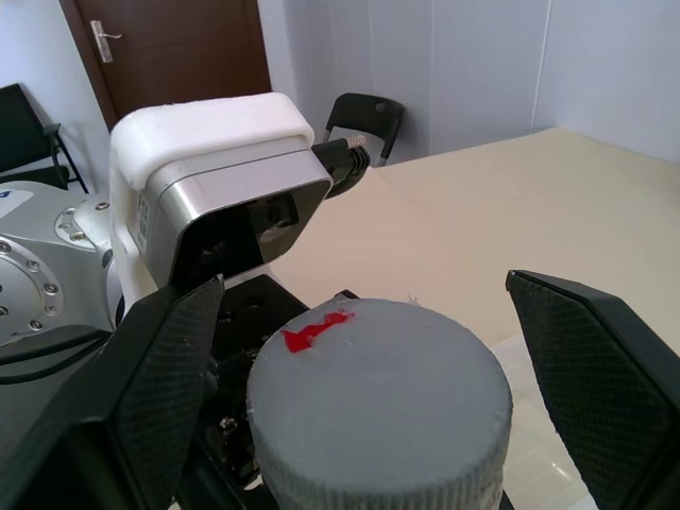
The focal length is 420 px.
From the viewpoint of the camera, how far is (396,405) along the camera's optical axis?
0.07 metres

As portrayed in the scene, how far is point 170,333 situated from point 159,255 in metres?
0.04

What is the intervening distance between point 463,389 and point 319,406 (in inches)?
1.07

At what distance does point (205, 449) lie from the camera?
0.11 m

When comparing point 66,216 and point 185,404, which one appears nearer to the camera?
point 185,404

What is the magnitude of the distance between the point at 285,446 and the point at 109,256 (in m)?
0.13

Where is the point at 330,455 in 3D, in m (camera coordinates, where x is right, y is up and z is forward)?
(0.000, -0.032, 0.065)

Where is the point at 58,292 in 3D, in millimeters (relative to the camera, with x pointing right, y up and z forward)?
(-124, -18, 188)

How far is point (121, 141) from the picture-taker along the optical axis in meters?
0.09

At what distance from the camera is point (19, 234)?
0.17 meters

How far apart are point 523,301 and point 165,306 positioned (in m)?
0.07

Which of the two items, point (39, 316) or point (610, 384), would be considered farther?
point (39, 316)

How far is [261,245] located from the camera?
12.1 cm

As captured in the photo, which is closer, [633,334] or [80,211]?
[633,334]

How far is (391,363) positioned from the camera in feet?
0.27

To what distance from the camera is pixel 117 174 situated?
102 mm

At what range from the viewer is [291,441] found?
69mm

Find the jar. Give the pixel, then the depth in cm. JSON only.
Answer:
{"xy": [383, 409], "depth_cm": 7.2}
